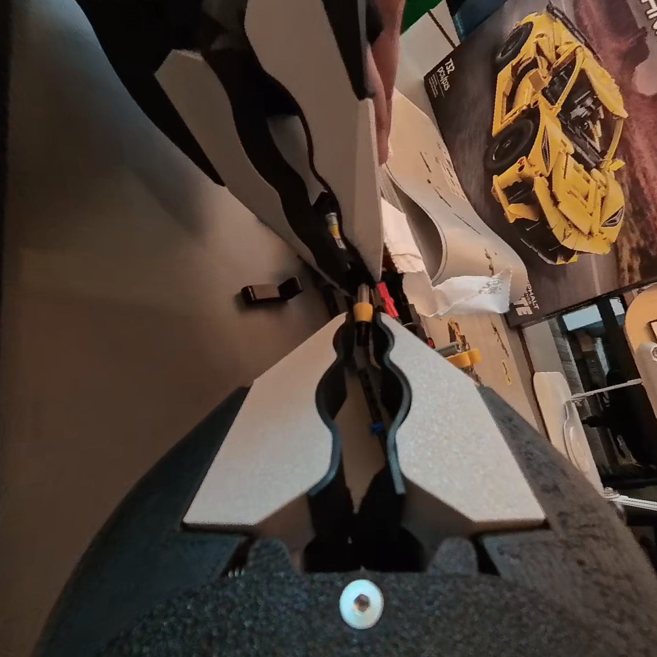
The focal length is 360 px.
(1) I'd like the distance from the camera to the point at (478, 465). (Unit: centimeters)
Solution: 6.9
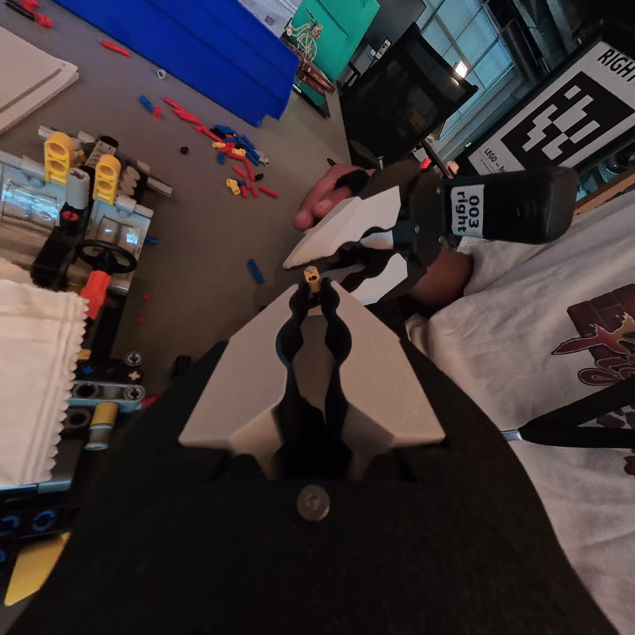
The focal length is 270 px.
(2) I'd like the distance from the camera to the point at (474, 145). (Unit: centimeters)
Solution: 66.4
